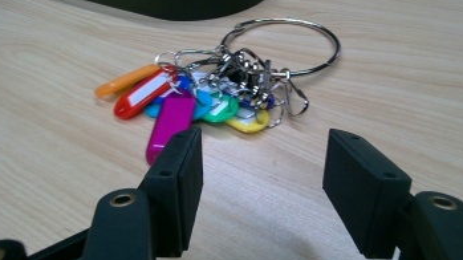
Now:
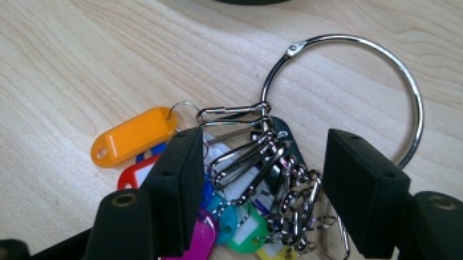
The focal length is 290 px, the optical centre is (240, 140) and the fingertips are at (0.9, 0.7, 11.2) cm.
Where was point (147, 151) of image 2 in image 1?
[140, 80]
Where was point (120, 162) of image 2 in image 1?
[117, 91]
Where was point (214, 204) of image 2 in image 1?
[191, 88]
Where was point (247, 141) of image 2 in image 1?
[216, 68]
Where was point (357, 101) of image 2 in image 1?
[292, 45]
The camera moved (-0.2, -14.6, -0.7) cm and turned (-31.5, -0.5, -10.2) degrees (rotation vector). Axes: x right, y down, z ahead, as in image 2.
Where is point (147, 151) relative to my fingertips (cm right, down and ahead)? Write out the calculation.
Same point in image 1: (140, 80)
Lens distortion: small
With the camera's turn undone = (140, 80) rotated by (31.5, 0.5, 10.2) degrees = (141, -158)
Disparity in y = -158 - 151 = -309 px
Pixels from centre = -158 - 140 = -298 px
Depth = (focal length * move down - pixels from centre * move ahead) / disparity = (290 * (-14.6) - (-298) * (-0.7)) / (-309) = (-4234 - 208.6) / (-309) = -4442.6 / (-309) = 14.4 cm
Right of the camera = (x - centre x) * depth / focal length = (147 - 240) * 14.4 / 290 = -4.6 cm
Down from the camera = (y - centre y) * depth / focal length = (151 - 140) * 14.4 / 290 = 0.5 cm
From the fingertips = (right, down, depth) - fingertips = (-4.6, 0.5, 14.4) - (0.9, 0.7, 11.2) = (-5.5, -0.2, 3.2) cm
Between the fingers? no
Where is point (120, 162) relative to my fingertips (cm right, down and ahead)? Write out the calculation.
Same point in image 1: (117, 91)
Lens distortion: small
With the camera's turn undone = (117, 91) rotated by (31.5, 0.5, 10.2) degrees = (111, -144)
Disparity in y = -144 - 162 = -306 px
Pixels from centre = -144 - 140 = -284 px
Depth = (focal length * move down - pixels from centre * move ahead) / disparity = (290 * (-14.6) - (-284) * (-0.7)) / (-306) = (-4234 - 198.8) / (-306) = -4432.8 / (-306) = 14.5 cm
Right of the camera = (x - centre x) * depth / focal length = (120 - 240) * 14.5 / 290 = -6.0 cm
Down from the camera = (y - centre y) * depth / focal length = (162 - 140) * 14.5 / 290 = 1.1 cm
From the fingertips = (right, down, depth) - fingertips = (-6.0, 1.1, 14.5) - (0.9, 0.7, 11.2) = (-6.9, 0.4, 3.3) cm
Between the fingers? no
